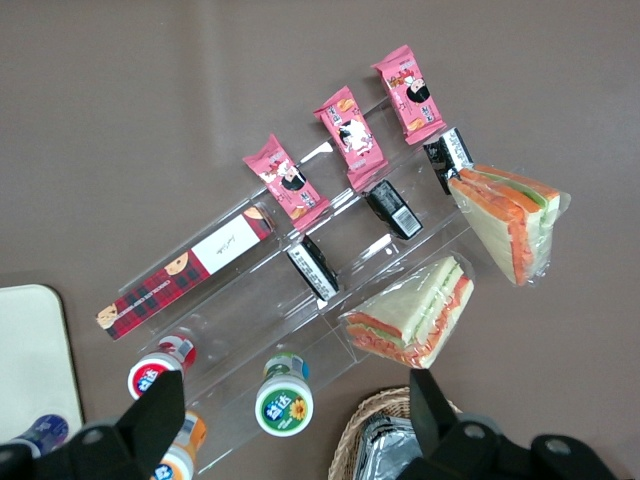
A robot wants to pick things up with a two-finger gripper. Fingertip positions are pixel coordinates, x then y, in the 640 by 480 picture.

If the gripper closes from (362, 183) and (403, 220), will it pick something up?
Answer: No

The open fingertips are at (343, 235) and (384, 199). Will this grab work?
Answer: No

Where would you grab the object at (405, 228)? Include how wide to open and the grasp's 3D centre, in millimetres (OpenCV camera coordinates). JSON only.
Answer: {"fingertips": [[372, 224], [405, 195]], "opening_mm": 54, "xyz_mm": [79, -37, 470]}

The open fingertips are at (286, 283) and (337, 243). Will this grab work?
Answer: Yes

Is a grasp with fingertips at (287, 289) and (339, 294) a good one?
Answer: No

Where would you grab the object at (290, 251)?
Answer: [[294, 278], [331, 252]]

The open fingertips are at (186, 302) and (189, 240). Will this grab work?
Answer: Yes

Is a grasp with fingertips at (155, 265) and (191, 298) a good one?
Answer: Yes

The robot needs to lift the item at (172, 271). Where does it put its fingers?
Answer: [[176, 250], [205, 289]]

